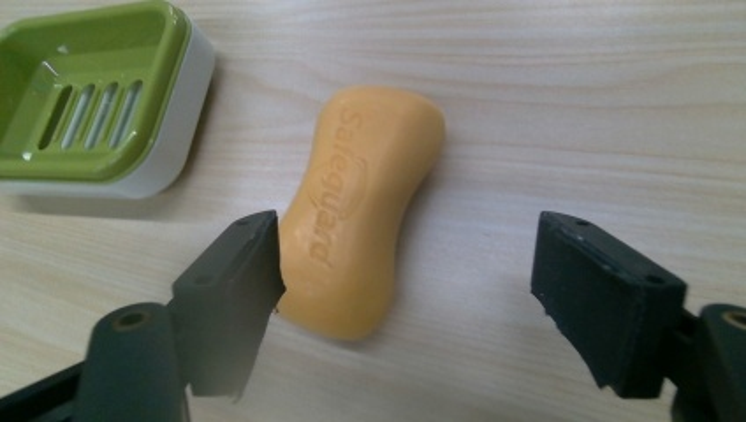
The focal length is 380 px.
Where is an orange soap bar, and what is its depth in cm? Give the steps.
Location: (379, 136)
Edges: (313, 331), (392, 88)
Apparent size = sqrt((392 - 313)^2 + (331 - 88)^2) = 256 px
Actual size ≈ 9.0 cm
Distance from the camera = focal length * actual size / apparent size = 380 * 9.0 / 256 = 13.4 cm
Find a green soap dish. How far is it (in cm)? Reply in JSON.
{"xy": [108, 67], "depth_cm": 21.6}
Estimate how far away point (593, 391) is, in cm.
12.0
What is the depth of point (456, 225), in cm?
14.7
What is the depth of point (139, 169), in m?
0.16
